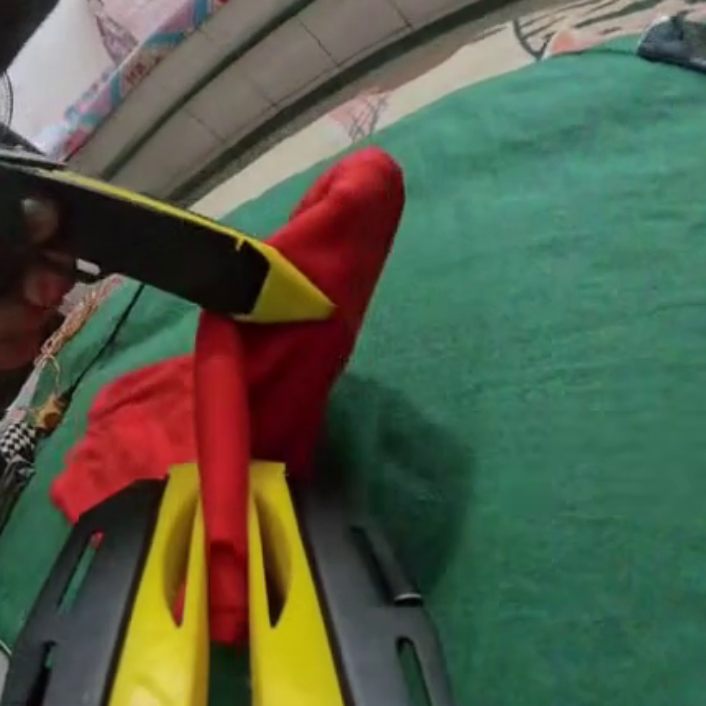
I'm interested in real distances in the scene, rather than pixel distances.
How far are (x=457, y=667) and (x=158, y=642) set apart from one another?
19.4cm

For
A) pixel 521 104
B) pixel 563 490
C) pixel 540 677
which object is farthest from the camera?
pixel 521 104

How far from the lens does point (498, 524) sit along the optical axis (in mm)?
234

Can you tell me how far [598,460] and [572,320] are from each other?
94mm

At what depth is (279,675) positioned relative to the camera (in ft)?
0.191

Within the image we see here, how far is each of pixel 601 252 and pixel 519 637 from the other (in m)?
0.249

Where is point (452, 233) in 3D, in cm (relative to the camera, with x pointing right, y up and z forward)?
(8.6, 10.3, 40.1)

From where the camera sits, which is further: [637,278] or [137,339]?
[137,339]

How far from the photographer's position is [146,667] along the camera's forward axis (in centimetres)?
5.5

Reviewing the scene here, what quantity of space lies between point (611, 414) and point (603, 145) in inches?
10.00

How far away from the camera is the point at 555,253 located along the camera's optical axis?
1.069ft

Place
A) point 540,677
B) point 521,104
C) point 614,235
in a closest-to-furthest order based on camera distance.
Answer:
1. point 540,677
2. point 614,235
3. point 521,104

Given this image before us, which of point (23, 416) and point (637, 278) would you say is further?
point (23, 416)

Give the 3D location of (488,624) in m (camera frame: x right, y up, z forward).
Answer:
(0.075, -0.129, 0.203)

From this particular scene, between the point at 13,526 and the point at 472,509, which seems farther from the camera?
the point at 13,526

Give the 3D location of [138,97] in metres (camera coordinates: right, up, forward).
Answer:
(-0.587, 0.812, 1.234)

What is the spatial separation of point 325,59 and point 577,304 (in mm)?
1149

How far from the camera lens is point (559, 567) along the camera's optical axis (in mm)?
205

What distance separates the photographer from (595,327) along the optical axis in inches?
10.77

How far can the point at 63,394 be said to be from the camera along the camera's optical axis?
790mm

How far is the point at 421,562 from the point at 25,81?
2444 millimetres

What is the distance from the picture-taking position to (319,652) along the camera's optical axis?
0.064 metres

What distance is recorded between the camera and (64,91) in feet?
5.721
